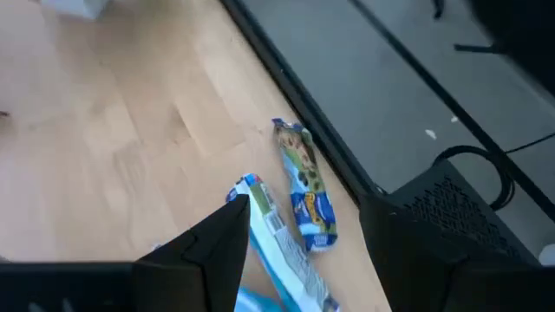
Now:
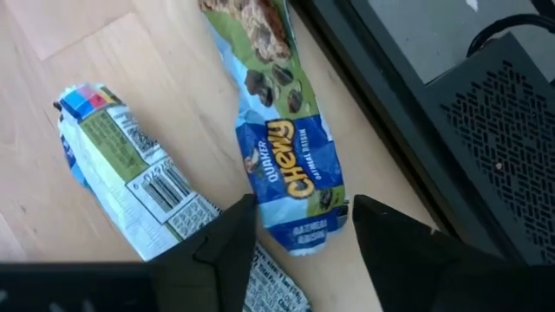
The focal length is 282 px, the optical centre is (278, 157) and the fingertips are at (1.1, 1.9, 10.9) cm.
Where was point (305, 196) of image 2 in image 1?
[319, 224]
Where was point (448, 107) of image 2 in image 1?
[409, 205]
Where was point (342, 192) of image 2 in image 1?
[334, 227]
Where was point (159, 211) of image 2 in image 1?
[273, 230]
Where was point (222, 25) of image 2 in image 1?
[290, 153]
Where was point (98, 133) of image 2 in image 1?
[255, 192]
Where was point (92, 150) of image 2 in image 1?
[252, 199]
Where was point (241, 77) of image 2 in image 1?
[296, 174]
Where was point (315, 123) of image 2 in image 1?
[324, 195]
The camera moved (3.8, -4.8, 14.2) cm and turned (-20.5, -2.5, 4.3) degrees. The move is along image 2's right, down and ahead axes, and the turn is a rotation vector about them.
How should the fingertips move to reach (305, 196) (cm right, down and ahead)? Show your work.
Match in image 1: (319, 224)
Lens distortion: small
With the camera's turn undone = (319, 224) rotated by (20.5, 2.5, -4.3) degrees = (332, 118)
Disparity in y = 118 - 196 = -78 px
Pixels from centre = 118 - 157 = -39 px
Depth = (focal length × move down - pixels from centre × move ahead) / disparity = (282 × (-4.8) - (-39) × 14.2) / (-78) = (-1353.6 - (-553.8)) / (-78) = -799.8 / (-78) = 10.3 cm
Right of the camera = (x - centre x) × depth / focal length = (305 - 278) × 10.3 / 282 = 1.0 cm
Down from the camera = (y - centre y) × depth / focal length = (196 - 157) × 10.3 / 282 = 1.4 cm
From the fingertips = (right, down, depth) - fingertips = (1.0, 1.4, 10.3) - (1.1, 1.9, 10.9) = (-0.1, -0.5, -0.6) cm
If I closed now, would that point be between the fingertips? yes
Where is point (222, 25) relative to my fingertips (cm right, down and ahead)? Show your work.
Match in image 1: (290, 153)
Lens distortion: small
With the camera's turn undone = (290, 153) rotated by (20.5, 2.5, -4.3) degrees = (299, 45)
Disparity in x = 299 - 222 = 77 px
Pixels from centre = 299 - 278 = 21 px
Depth = (focal length × move right - pixels from centre × move ahead) / disparity = (282 × 3.8 - 21 × 14.2) / 77 = (1071.6 - 298.2) / 77 = 773.4 / 77 = 10.0 cm
Right of the camera = (x - centre x) × depth / focal length = (222 - 278) × 10.0 / 282 = -2.0 cm
Down from the camera = (y - centre y) × depth / focal length = (25 - 157) × 10.0 / 282 = -4.7 cm
From the fingertips = (right, down, depth) - fingertips = (-2.0, -4.7, 10.0) - (1.1, 1.9, 10.9) = (-3.1, -6.6, -0.9) cm
If I closed now, would that point be between the fingertips? no
